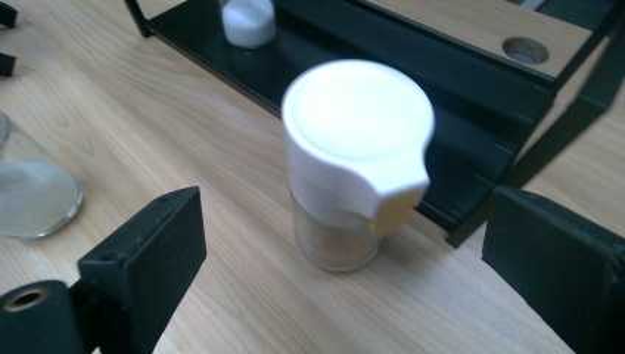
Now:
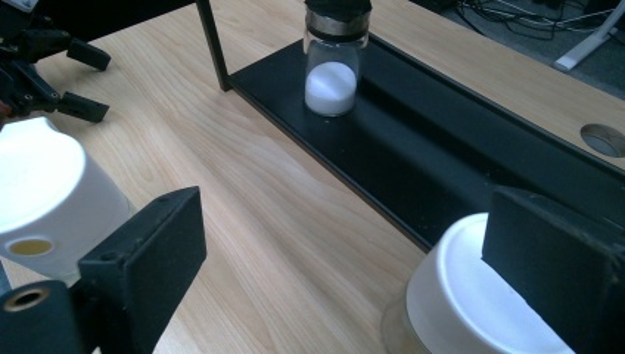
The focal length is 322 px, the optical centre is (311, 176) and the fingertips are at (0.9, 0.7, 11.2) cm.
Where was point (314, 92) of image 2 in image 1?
[231, 23]
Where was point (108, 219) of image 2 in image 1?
out of view
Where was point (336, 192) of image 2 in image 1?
[259, 118]
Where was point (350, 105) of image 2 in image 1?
[270, 35]
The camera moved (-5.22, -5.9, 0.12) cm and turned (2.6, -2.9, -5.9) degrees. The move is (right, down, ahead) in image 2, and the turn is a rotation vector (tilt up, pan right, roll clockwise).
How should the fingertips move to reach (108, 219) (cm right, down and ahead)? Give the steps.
Match in image 1: out of view, so can't triangulate
Depth ≈ 17.1 cm
Right of the camera = (x - centre x) * depth / focal length = (108 - 311) * 17.1 / 322 = -10.8 cm
Down from the camera = (y - centre y) * depth / focal length = (219 - 176) * 17.1 / 322 = 2.3 cm
From the fingertips = (right, down, depth) - fingertips = (-10.8, 2.3, 17.1) - (0.9, 0.7, 11.2) = (-11.7, 1.6, 5.9) cm
If I closed now, would that point be between the fingertips? no
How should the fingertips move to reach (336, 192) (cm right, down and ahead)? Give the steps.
Match in image 1: (259, 118)
Lens distortion: small
With the camera's turn undone = (259, 118) rotated by (-2.6, 2.9, 5.9) degrees = (281, 129)
Shift in y = 129 - 192 = -63 px
Pixels from centre = 129 - 176 = -47 px
Depth = (focal length * move down - pixels from centre * move ahead) / shift = (322 * (-5.9) - (-47) * 0.12) / (-63) = (-1899.8 - (-5.64)) / (-63) = -1894.16 / (-63) = 30.1 cm
Right of the camera = (x - centre x) * depth / focal length = (336 - 311) * 30.1 / 322 = 2.3 cm
Down from the camera = (y - centre y) * depth / focal length = (192 - 176) * 30.1 / 322 = 1.5 cm
From the fingertips = (right, down, depth) - fingertips = (2.3, 1.5, 30.1) - (0.9, 0.7, 11.2) = (1.4, 0.8, 18.9) cm
If I closed now, would that point be between the fingertips? no
